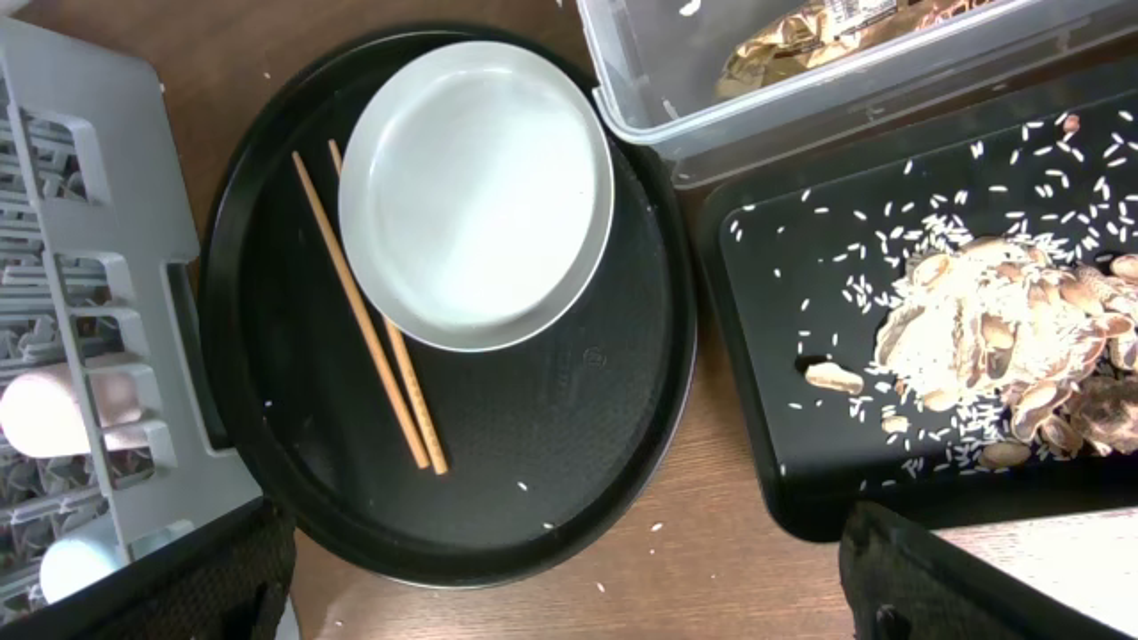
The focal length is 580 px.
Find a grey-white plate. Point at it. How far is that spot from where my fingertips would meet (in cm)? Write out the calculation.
Where the fingertips would meet: pixel (562, 530), depth ≈ 9.5 cm
Grey-white plate: pixel (477, 192), depth ≈ 37.0 cm
Ahead = object depth - fingertip depth = 37.0 - 9.5 = 27.5 cm
Right of the fingertips ≈ -5.5 cm
Down from the fingertips ≈ -11.5 cm
Distance = sqrt(ahead^2 + right^2 + down^2) = sqrt(27.5^2 + (-5.5)^2 + (-11.5)^2) = 30.3 cm
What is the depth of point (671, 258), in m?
0.333
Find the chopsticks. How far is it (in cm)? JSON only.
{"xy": [374, 329], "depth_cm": 40.0}
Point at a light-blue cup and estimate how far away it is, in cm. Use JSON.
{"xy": [72, 562], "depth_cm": 35.7}
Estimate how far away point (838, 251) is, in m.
0.309
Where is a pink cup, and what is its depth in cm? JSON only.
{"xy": [54, 408], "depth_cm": 36.3}
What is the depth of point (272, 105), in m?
0.397
